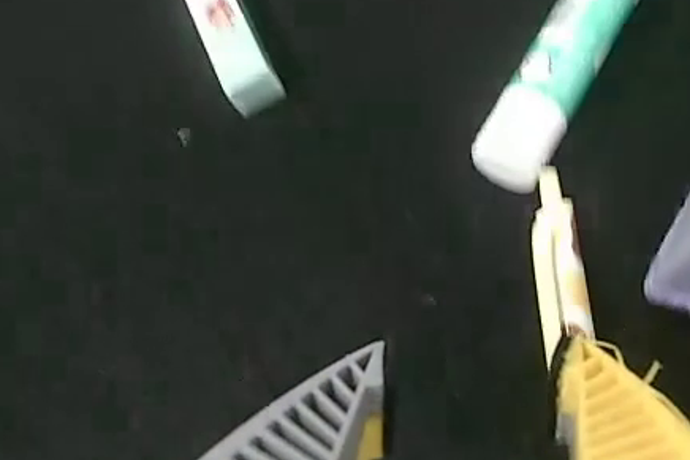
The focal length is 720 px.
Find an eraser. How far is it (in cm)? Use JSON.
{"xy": [244, 71], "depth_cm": 24.3}
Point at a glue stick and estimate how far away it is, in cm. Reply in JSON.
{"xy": [521, 133], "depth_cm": 21.5}
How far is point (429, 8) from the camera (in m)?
0.25
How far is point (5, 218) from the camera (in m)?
0.26
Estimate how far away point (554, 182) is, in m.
0.22
